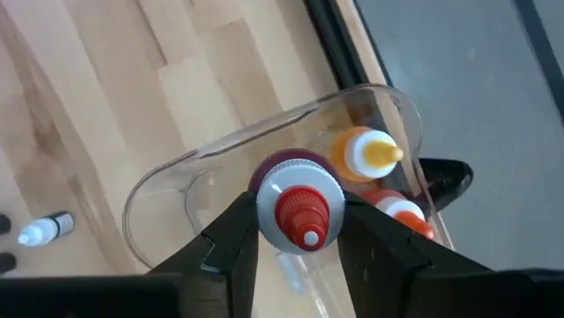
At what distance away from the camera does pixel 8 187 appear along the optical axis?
244 mm

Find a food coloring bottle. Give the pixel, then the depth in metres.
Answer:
(300, 214), 0.086 metres

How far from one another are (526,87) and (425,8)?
20.08 inches

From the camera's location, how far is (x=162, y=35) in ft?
0.857

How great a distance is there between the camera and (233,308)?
0.215 ft

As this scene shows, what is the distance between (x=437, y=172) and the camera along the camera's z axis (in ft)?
0.915

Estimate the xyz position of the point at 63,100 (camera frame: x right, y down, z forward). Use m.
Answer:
(-0.175, -0.046, 0.250)

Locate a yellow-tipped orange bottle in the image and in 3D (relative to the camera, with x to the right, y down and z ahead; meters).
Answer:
(363,155), at (0.045, -0.002, 0.178)

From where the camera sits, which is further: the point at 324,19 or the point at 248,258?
the point at 324,19

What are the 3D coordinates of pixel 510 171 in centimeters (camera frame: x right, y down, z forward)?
(88.0, 4.8, 126.0)

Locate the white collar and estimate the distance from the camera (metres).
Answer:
[272,208], 0.094 metres

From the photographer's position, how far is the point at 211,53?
0.267 meters

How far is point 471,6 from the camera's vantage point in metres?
1.248

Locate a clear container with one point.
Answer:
(185, 192)

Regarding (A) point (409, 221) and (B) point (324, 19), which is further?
(B) point (324, 19)

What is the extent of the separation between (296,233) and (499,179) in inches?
56.50

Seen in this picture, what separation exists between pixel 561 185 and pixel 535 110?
308mm

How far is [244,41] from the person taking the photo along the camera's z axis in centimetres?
27.0

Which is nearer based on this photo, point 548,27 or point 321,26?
point 321,26

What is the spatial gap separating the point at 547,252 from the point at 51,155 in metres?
1.626

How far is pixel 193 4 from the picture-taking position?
265 millimetres
